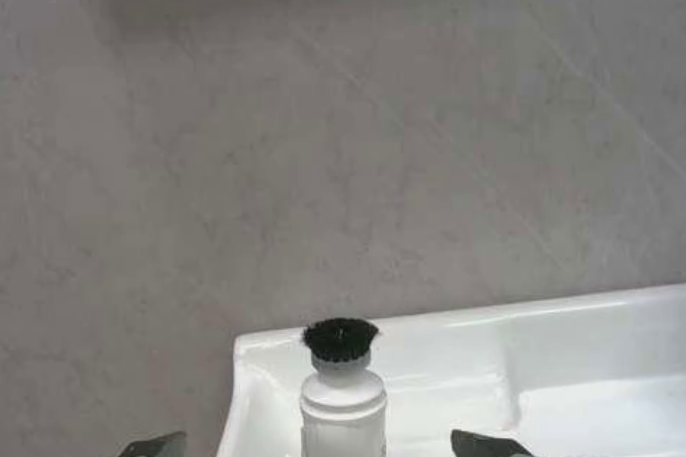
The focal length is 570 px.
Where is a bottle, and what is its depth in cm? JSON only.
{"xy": [343, 421], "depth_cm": 23.9}
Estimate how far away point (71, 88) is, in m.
0.426
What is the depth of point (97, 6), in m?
0.407
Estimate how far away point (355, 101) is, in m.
0.420
